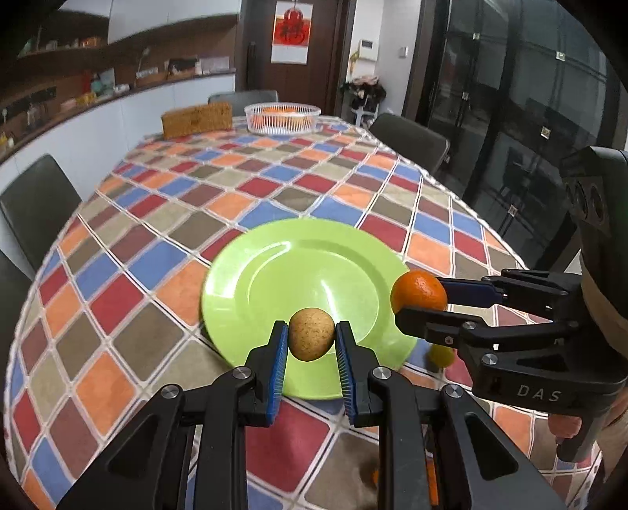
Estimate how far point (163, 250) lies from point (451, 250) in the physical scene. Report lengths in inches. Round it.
about 16 inches
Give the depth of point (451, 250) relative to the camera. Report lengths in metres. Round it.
about 0.33 metres
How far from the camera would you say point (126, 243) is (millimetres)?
about 278 millimetres
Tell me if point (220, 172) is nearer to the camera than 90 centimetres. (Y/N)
Y
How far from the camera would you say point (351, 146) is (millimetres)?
about 640 millimetres
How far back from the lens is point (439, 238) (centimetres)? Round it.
about 35 centimetres
